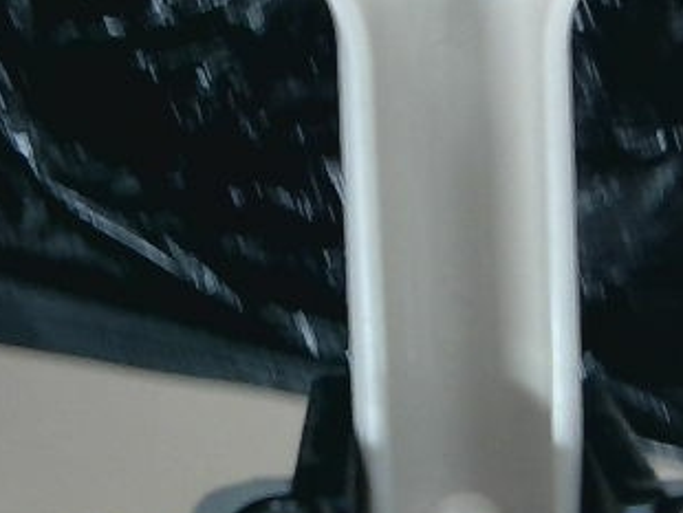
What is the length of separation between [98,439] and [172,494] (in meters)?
0.040

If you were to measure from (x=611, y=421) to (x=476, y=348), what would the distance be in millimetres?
21

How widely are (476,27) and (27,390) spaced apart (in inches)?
13.62

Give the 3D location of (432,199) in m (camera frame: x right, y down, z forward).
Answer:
(0.013, -0.008, 0.147)

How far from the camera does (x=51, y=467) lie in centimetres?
45.2

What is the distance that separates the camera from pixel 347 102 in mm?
142

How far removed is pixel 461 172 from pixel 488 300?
19mm

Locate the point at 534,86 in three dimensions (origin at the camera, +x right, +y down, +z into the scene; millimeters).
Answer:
(27, -23, 140)

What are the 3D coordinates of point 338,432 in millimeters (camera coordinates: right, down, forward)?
(0, 23, 138)

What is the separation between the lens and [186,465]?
17.86 inches

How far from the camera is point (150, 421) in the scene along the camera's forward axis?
450mm

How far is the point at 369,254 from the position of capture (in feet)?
0.468

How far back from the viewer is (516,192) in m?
0.142

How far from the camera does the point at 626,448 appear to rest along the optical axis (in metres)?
0.131

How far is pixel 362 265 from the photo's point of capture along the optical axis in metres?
0.143

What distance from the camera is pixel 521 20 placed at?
141 millimetres
